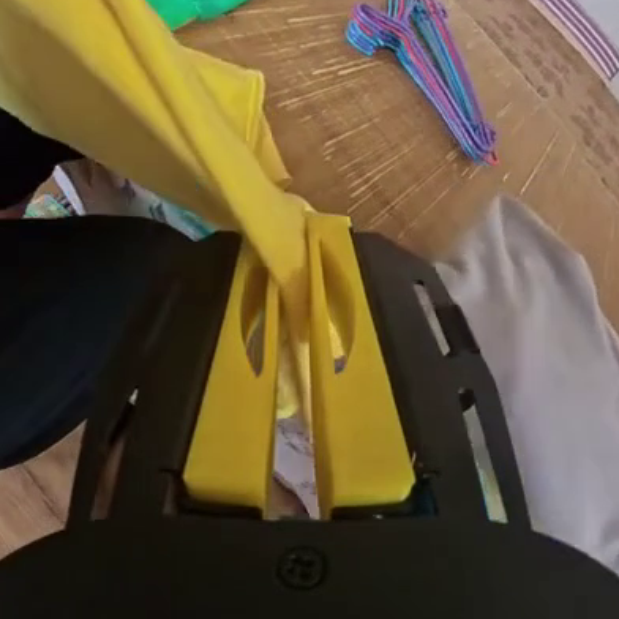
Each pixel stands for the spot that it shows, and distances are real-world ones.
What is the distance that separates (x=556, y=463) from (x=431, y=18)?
0.84 meters

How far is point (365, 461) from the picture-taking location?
2.70 inches

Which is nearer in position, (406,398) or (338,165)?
(406,398)

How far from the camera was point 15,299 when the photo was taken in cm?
25.4

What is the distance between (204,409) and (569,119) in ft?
4.23

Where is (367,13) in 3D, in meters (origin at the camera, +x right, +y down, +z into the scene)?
(0.093, -0.448, 0.574)

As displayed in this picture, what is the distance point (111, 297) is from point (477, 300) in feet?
0.83

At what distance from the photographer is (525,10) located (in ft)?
4.33

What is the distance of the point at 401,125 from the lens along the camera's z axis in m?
0.59

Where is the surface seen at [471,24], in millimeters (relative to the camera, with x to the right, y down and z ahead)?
(426, -708, 930)

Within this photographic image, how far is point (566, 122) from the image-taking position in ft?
3.23

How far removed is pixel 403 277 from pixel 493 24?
132.0cm

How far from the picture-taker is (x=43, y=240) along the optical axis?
289 millimetres

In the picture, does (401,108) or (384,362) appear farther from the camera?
(401,108)

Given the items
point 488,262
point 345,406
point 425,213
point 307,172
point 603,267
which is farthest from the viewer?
point 603,267

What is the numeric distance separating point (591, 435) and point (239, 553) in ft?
1.08

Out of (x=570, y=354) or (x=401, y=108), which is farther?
(x=401, y=108)

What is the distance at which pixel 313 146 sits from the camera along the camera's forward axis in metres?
0.49

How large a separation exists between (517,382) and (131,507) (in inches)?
9.59

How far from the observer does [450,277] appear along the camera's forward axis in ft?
0.89

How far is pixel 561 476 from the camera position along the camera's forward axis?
267 mm

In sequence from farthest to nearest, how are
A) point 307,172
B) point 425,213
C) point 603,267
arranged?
1. point 603,267
2. point 425,213
3. point 307,172

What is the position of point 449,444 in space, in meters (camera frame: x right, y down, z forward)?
(0.022, 0.022, 0.069)
